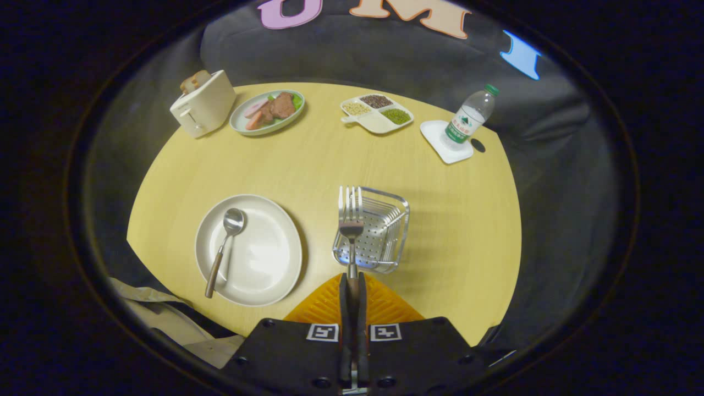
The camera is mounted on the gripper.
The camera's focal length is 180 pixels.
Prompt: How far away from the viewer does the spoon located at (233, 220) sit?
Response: 274 mm

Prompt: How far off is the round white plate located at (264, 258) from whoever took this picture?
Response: 268 mm

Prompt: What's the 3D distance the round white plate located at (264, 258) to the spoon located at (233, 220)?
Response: 99 mm

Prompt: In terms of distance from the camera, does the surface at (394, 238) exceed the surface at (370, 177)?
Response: no

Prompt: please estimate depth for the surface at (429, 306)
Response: 271 mm

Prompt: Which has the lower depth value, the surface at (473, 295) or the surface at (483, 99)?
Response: the surface at (483, 99)

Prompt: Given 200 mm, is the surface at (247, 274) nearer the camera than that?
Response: no

